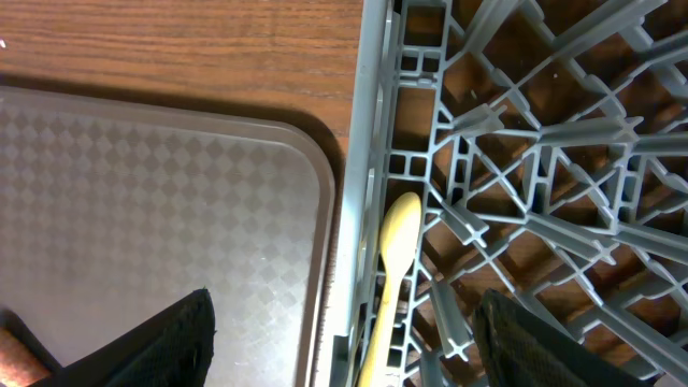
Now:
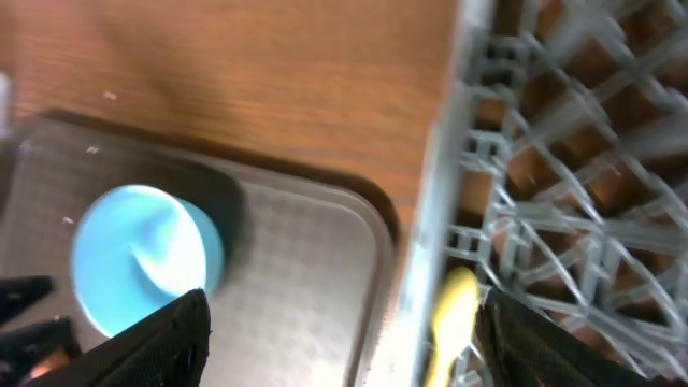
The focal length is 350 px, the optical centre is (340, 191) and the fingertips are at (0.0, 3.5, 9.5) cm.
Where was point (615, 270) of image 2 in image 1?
[552, 174]
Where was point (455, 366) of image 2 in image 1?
[405, 287]
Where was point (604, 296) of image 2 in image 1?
[544, 201]
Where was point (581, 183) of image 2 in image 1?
[517, 86]
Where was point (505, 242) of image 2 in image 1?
[450, 162]
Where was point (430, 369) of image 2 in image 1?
[382, 296]
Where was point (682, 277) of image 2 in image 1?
[620, 180]
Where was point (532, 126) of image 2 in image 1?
[466, 30]
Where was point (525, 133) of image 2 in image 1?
[460, 41]
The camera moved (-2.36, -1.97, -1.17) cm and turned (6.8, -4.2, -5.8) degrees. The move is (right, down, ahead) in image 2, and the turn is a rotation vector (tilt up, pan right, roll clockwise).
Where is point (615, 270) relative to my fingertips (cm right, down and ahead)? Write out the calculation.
In image 1: (552, 174)
Lens distortion: small
Without the rotation = (552, 174) rotated by (-6.8, 4.2, 5.8) degrees = (588, 240)
Parallax in y = 240 - 270 = -30 px
Pixels from centre = 240 - 191 = 49 px
Depth = (focal length * move down - pixels from centre * move ahead) / parallax = (350 * (-1.97) - 49 * (-1.17)) / (-30) = (-689.5 - (-57.33)) / (-30) = -632.17 / (-30) = 21.1 cm
Right of the camera ≈ 16.8 cm
Down from the camera ≈ 4.8 cm
Offset = (right, down, depth) - fingertips = (16.8, 4.8, 21.1) - (0.0, 3.5, 9.5) = (16.8, 1.3, 11.6) cm
Between the fingers? no
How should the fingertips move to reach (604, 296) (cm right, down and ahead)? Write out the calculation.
In image 1: (544, 201)
Lens distortion: small
Without the rotation = (544, 201) rotated by (-6.8, 4.2, 5.8) degrees = (579, 268)
Parallax in y = 268 - 296 = -28 px
Pixels from centre = 268 - 191 = 77 px
Depth = (focal length * move down - pixels from centre * move ahead) / parallax = (350 * (-1.97) - 77 * (-1.17)) / (-28) = (-689.5 - (-90.09)) / (-28) = -599.41 / (-28) = 21.4 cm
Right of the camera ≈ 16.4 cm
Down from the camera ≈ 6.5 cm
Offset = (right, down, depth) - fingertips = (16.4, 6.5, 21.4) - (0.0, 3.5, 9.5) = (16.4, 3.0, 11.9) cm
Between the fingers? no
